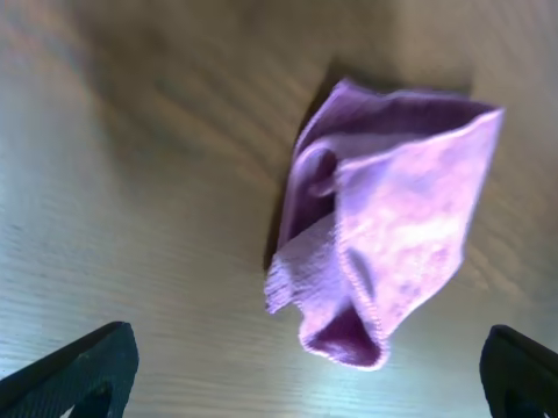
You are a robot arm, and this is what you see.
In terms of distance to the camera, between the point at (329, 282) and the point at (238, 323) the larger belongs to the point at (238, 323).
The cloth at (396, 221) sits 20 centimeters from the camera.
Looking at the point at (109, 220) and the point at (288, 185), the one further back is the point at (288, 185).
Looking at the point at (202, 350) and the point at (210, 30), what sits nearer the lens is the point at (210, 30).
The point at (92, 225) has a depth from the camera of 18 centimeters.
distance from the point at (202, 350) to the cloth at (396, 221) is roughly 14 centimeters
